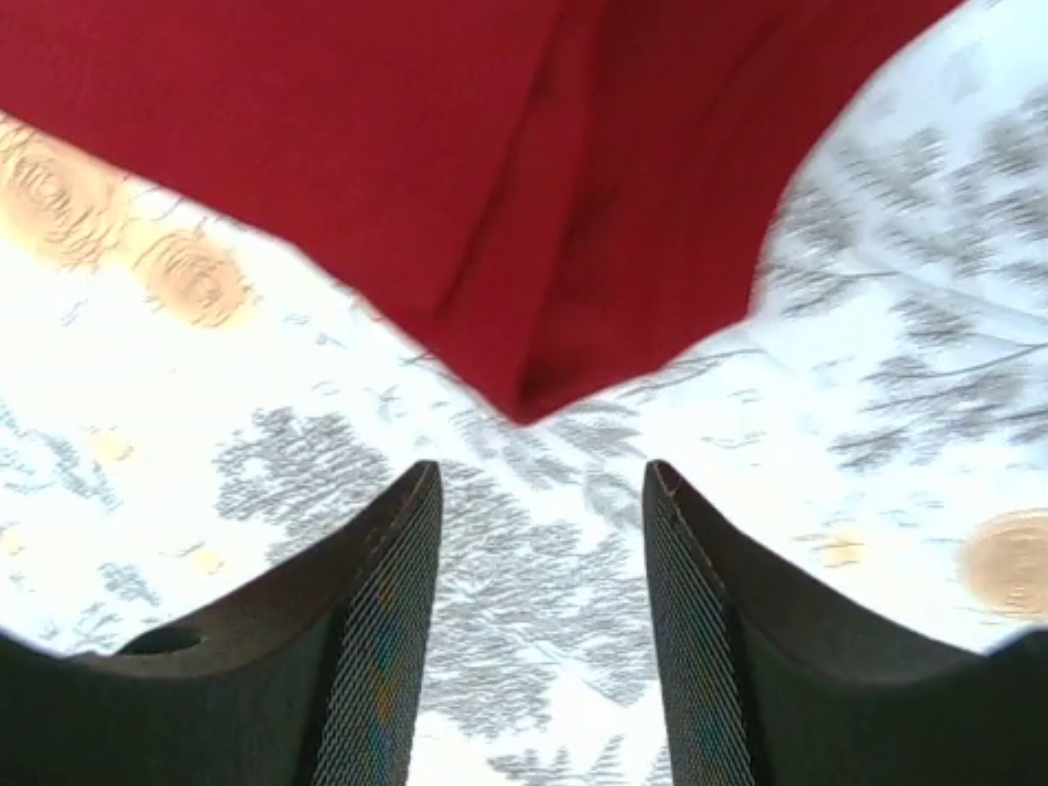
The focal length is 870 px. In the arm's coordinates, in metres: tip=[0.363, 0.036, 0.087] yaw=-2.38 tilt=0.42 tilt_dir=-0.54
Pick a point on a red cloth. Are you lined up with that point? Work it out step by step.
Red cloth: at (519, 71)
Where the gripper would land: (577, 317)
Gap right in the picture ≈ -0.013 m
Gap up in the picture ≈ 0.058 m
Picture right, in the arm's axes = (cos(yaw), sin(yaw)) = (cos(-2.38), sin(-2.38)) = (-0.724, -0.690)
Picture up, in the arm's axes = (-sin(yaw), cos(yaw)) = (0.690, -0.724)
Move = gap right × picture right + gap up × picture up = -0.013 × (-0.724, -0.690) + 0.058 × (0.690, -0.724) = (0.049, -0.033) m
Goal = tip + move = (0.363, 0.036) + (0.049, -0.033) = (0.412, 0.003) m
Distance to move = √(0.049² + (-0.033)²) = 0.059 m
Lined up (within 0.02 m)? 0.059 ≥ 0.02, so no
